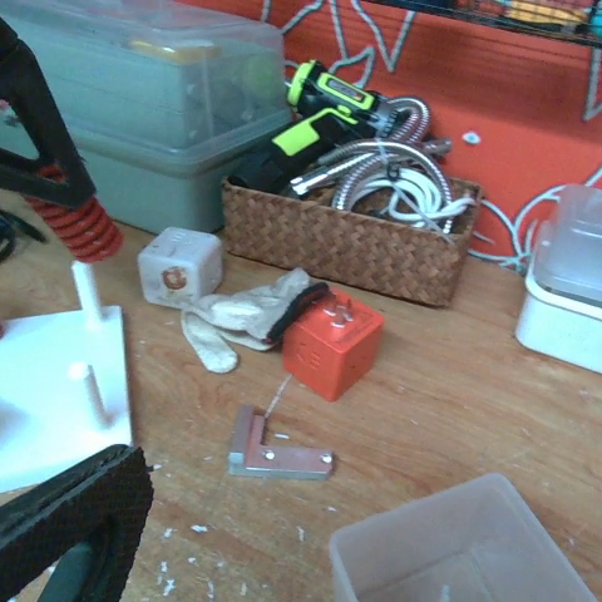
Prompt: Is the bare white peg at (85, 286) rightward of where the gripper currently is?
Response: no

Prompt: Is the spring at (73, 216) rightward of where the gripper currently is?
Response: no

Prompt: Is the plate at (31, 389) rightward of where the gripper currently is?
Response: no

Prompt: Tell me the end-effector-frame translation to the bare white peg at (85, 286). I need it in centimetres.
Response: Measured from the fingertips in the tool frame, the bare white peg at (85, 286) lies 23.6 cm to the left, 9.3 cm down and 27.5 cm forward.

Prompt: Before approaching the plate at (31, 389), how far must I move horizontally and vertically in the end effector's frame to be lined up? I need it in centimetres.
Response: In the end effector's frame, pointing the fingers straight at the plate at (31, 389) calls for a shift of 25.1 cm to the left and 14.3 cm down.

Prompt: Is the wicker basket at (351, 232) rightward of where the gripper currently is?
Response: no

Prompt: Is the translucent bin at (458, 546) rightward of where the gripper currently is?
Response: yes

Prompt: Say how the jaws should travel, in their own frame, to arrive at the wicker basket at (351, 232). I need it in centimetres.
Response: The TCP reaches the wicker basket at (351, 232) after a tool-frame translation of 2.8 cm to the left, 8.7 cm down and 39.1 cm forward.

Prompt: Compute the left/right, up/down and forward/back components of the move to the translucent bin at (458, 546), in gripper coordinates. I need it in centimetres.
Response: Move the gripper 5.0 cm to the right, 19.7 cm down and 12.7 cm forward.

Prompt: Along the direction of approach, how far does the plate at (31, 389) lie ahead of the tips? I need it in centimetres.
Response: Close to 20.6 cm.

